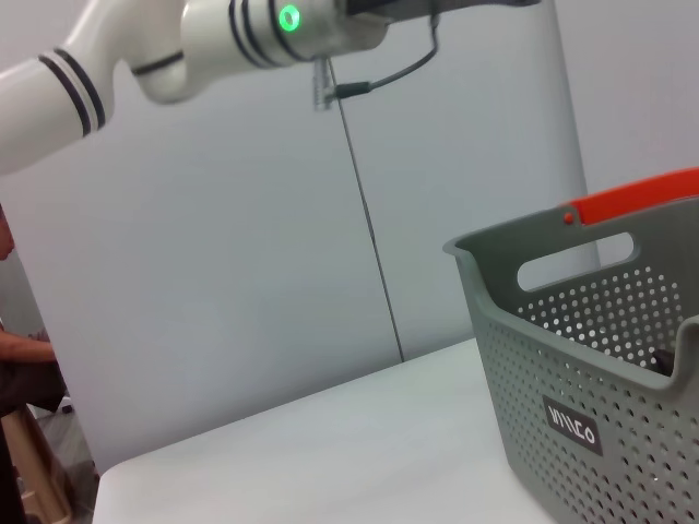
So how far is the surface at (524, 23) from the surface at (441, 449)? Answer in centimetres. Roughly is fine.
54 cm
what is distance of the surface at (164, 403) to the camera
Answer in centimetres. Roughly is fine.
79 cm
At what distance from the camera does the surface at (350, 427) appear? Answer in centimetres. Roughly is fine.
69 cm
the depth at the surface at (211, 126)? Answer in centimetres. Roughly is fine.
76 cm
